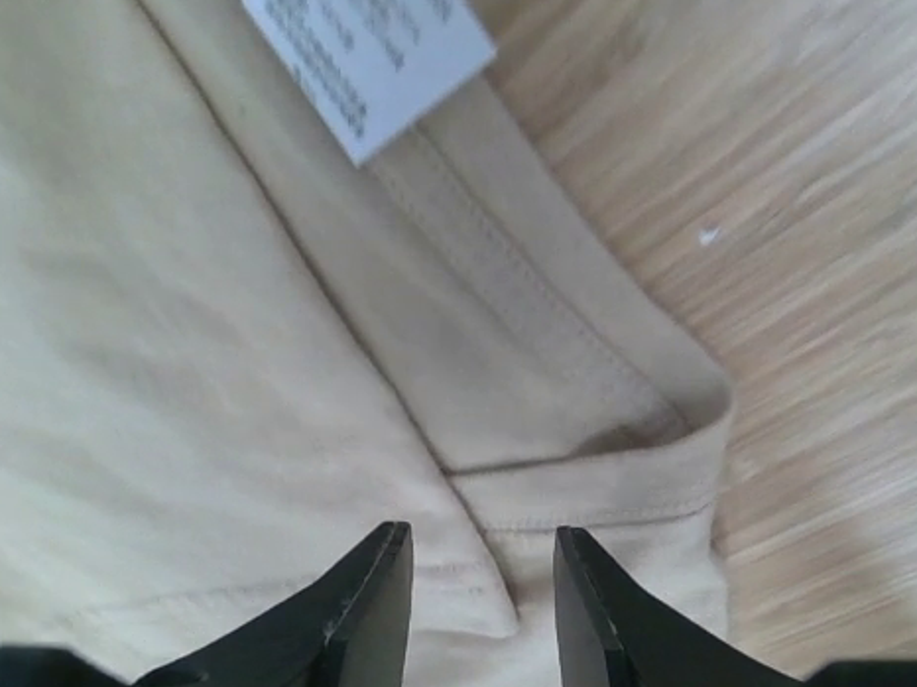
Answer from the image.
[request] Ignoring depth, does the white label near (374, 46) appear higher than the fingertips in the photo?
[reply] Yes.
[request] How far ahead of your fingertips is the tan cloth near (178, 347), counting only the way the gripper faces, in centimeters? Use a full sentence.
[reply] The remaining forward travel before the fingers are even with the tan cloth is 4.5 centimeters.
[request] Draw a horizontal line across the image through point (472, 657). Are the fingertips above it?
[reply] Yes.
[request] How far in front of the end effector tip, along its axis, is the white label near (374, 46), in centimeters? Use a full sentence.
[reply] The approach-axis offset between the TCP and the white label near (374, 46) is 4.9 centimeters.
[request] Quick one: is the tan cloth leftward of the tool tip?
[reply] yes
